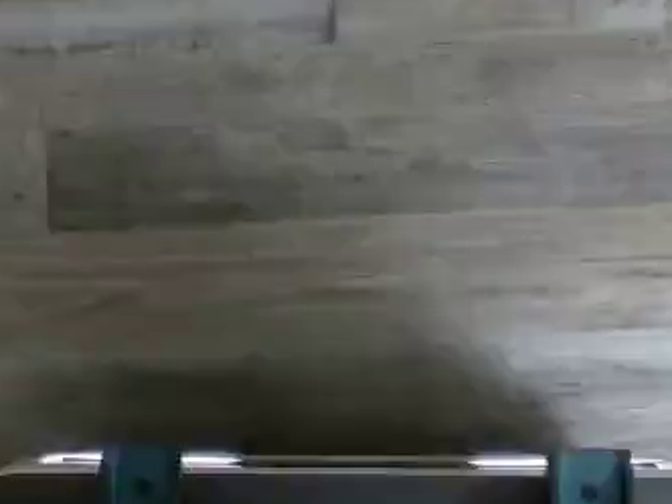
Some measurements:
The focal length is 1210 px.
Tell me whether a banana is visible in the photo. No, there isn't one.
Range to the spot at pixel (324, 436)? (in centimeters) 98.1 centimeters from the camera.
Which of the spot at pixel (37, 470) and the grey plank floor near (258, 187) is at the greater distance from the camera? It's the grey plank floor near (258, 187).
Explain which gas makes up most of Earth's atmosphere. Nitrogen makes up most of Earth's atmosphere, at about 78 percent.
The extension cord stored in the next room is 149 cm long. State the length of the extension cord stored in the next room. The extension cord is 149 cm long.
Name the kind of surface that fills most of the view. A wood-look plank floor.
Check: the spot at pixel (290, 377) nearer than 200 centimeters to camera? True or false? true
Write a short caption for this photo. Gripper view over bare planks
